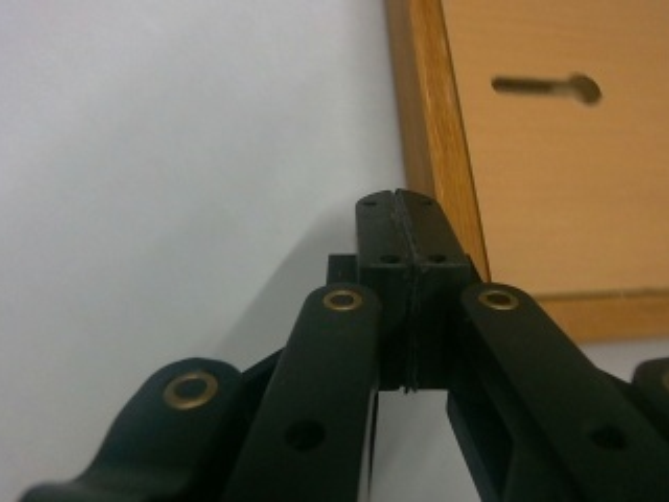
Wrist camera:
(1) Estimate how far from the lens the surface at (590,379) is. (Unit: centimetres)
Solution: Roughly 5.6cm.
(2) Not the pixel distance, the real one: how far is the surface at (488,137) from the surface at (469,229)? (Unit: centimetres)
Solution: 2.9cm
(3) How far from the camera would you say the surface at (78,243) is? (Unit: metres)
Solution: Depth: 0.106m.
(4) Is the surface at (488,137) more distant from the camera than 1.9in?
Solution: yes
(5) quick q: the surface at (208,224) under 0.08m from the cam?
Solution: no
